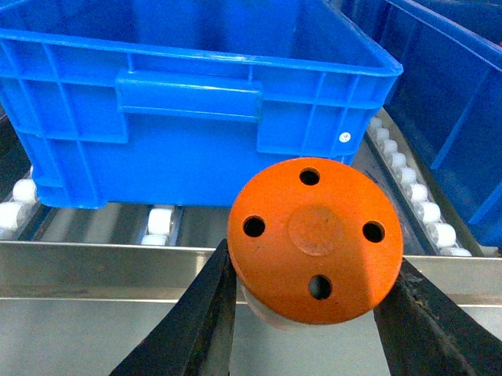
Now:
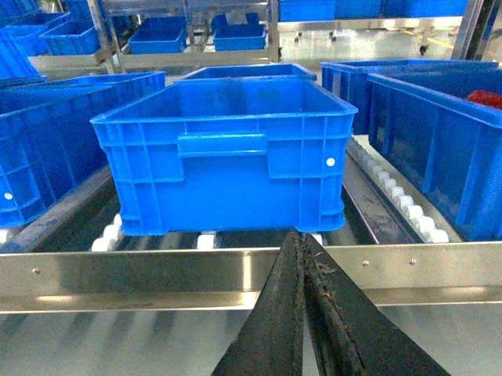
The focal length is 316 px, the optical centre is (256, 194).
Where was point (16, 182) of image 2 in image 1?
out of view
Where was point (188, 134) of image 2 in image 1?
[134, 75]
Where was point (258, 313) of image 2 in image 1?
on the gripper
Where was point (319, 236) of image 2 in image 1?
hidden
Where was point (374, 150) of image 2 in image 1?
hidden
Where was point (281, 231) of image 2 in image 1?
hidden
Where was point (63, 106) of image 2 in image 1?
out of view
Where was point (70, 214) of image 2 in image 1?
out of view
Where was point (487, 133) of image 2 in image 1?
out of view
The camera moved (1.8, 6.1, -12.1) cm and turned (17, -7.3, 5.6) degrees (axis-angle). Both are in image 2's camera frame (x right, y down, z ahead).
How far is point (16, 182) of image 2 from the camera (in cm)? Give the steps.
In image 1: out of view, so can't triangulate
Depth by eye ≈ 46.0 cm
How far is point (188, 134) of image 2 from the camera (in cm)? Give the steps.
In image 1: (134, 75)
Lens distortion: small
Without the rotation = (134, 75) rotated by (-17, 7.3, -5.6) degrees = (178, 186)
Shift in y = 186 - 134 = 52 px
Pixels from centre = 186 - 194 = -8 px
Depth = (focal length * move down - pixels from centre * move ahead) / shift = (316 * 6.1 - (-8) * (-12.1)) / 52 = (1927.6 - 96.8) / 52 = 1830.8 / 52 = 35.2 cm
